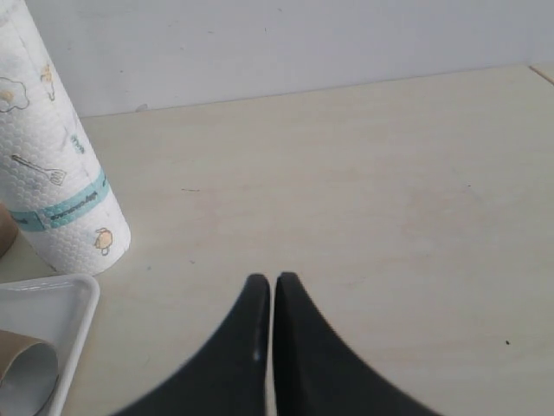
To slide the white tray at pixel (50, 309) to the nearest side edge of the photo, which way should it move, left or right?
[A] left
[B] right
A
Which edge of the image, right or left, is the paper towel roll at pixel (56, 194) closer to than the gripper is?
[A] right
[B] left
B
To slide the white tray at pixel (50, 309) toward the centre of the photo, which side of it should you push on, right or left?
[A] left
[B] right
A
